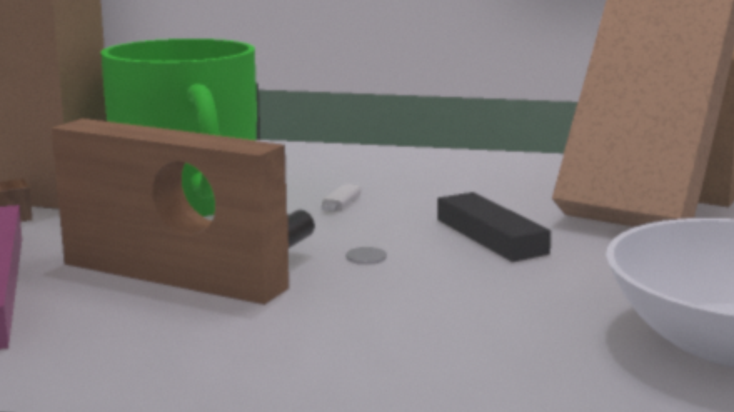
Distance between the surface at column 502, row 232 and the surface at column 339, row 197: 12 centimetres
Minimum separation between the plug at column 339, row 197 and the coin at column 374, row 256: 6 centimetres
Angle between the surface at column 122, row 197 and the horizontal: 90°
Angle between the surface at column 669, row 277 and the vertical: 42°
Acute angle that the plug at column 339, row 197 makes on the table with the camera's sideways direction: 69°
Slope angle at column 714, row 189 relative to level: 90°
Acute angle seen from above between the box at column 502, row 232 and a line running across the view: 64°
